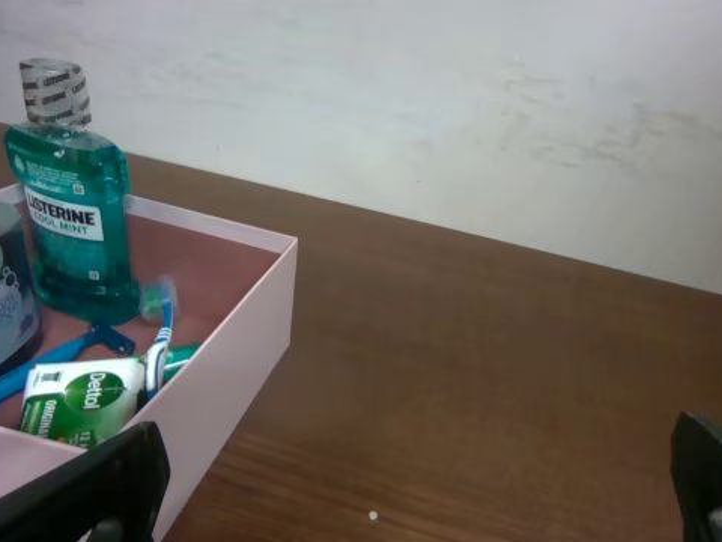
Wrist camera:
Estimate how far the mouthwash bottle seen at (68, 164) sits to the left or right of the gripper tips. Left by 0.201 metres.
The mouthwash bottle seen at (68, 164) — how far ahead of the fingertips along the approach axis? Approx. 0.217 metres.
